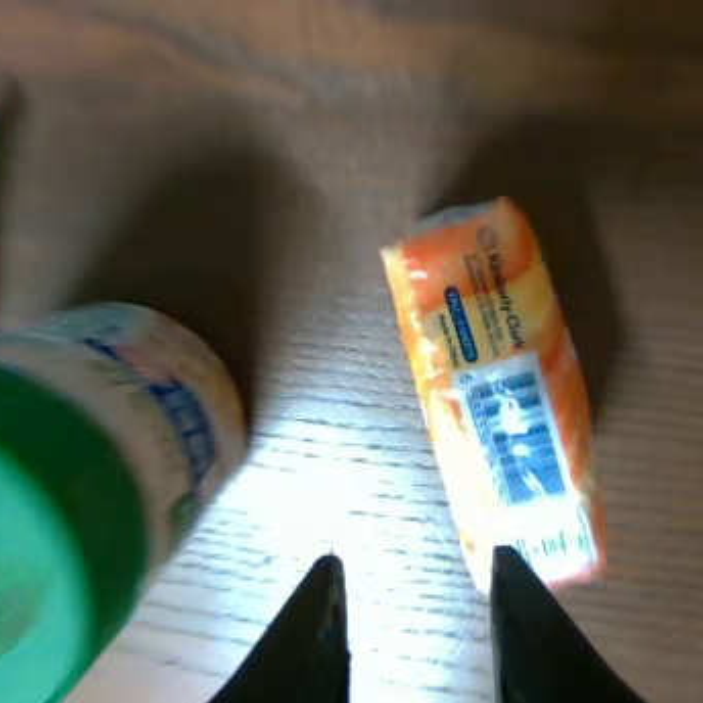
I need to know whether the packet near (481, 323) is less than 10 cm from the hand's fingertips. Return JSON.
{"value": true}
